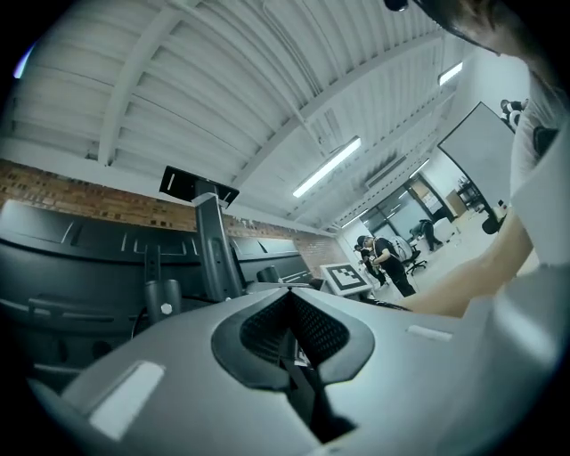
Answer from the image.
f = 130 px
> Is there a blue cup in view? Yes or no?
No.
> Give me the depth of the spot at <282, 201>.
Approx. 252 centimeters.
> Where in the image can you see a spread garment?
Spread garment not visible.
> is the spot at <322, 109> behind the spot at <316, 207> depth-wise
Yes or no?
No.
> which one is more distant the post located at <214, 245> or the spot at <321, 199>
The spot at <321, 199>.
